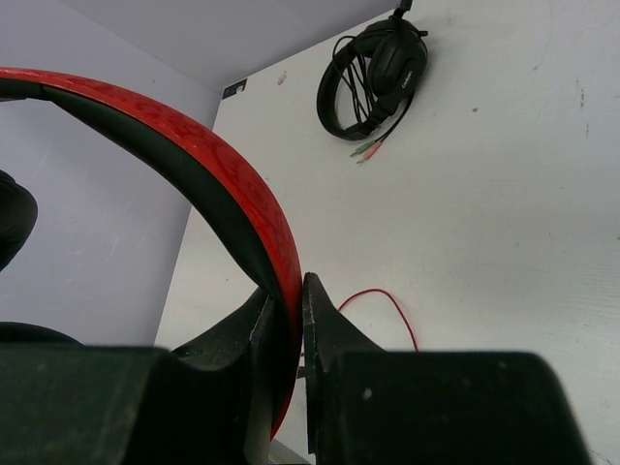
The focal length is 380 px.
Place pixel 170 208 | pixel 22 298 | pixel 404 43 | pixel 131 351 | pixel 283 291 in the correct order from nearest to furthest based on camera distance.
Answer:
1. pixel 131 351
2. pixel 283 291
3. pixel 404 43
4. pixel 22 298
5. pixel 170 208

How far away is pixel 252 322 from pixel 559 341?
0.35 m

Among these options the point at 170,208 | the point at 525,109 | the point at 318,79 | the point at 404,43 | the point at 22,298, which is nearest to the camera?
the point at 525,109

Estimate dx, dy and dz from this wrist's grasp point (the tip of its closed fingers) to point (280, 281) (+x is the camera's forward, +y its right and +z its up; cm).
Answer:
(-3.7, -0.2, 0.4)

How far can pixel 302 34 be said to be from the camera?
2.441 feet

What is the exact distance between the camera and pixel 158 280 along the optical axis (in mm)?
949

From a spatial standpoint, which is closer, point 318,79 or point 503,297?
point 503,297

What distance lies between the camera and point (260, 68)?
885 millimetres

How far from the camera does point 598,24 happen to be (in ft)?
1.28

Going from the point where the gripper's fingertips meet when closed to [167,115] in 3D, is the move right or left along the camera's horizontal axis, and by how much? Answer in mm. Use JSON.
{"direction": "left", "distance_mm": 34}

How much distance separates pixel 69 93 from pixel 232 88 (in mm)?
953

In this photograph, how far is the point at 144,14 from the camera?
2.537 ft

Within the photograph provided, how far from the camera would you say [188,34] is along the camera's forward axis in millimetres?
812

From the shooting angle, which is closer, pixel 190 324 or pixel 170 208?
pixel 190 324

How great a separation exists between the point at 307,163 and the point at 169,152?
1.910 ft

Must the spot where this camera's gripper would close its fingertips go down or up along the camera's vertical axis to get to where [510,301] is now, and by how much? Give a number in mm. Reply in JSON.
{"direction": "down", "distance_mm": 48}

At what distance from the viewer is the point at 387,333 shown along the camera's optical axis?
470mm

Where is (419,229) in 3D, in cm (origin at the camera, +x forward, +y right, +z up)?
(47.7, 13.8, 1.1)

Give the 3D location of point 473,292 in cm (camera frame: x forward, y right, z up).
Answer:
(40.8, 17.6, -5.8)

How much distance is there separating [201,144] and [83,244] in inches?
34.23

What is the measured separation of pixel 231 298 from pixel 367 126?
1.335 feet

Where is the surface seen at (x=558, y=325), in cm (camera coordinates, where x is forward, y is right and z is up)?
(34.5, 22.8, -8.0)

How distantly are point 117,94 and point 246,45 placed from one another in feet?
2.64

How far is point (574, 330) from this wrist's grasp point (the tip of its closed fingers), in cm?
31.3

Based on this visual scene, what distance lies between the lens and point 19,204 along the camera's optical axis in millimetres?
138

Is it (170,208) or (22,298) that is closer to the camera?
(22,298)

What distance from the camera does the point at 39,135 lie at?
0.77 m
